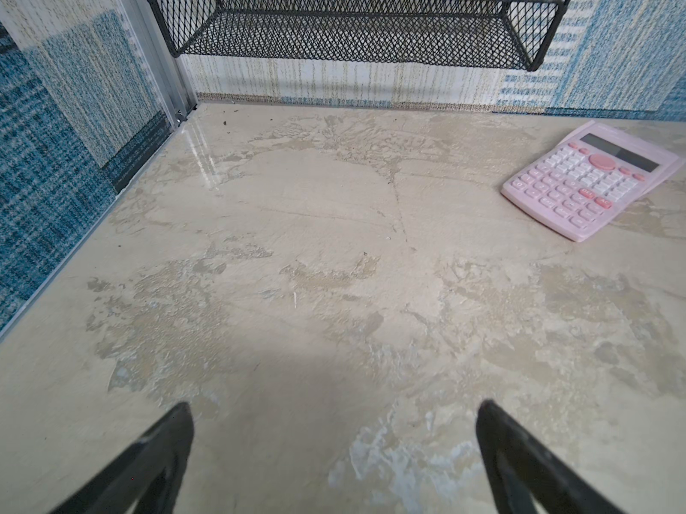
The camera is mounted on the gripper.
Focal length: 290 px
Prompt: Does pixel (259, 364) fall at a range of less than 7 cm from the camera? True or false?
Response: False.

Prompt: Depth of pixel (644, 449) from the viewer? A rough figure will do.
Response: Approx. 15 cm.

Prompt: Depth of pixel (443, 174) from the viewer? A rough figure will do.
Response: Approx. 27 cm.

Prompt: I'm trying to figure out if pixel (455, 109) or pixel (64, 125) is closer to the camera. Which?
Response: Pixel (64, 125).

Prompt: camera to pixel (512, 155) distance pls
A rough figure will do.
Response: Approx. 29 cm.

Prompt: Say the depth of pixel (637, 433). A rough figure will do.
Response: Approx. 15 cm.

